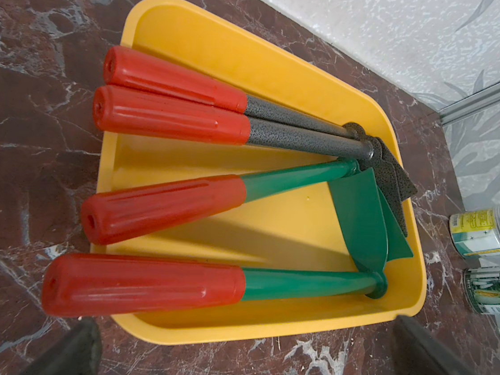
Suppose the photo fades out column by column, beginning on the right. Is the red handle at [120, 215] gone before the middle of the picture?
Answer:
no
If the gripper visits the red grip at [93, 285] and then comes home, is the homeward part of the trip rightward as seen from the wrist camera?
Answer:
yes
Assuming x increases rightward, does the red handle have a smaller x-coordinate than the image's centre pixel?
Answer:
yes
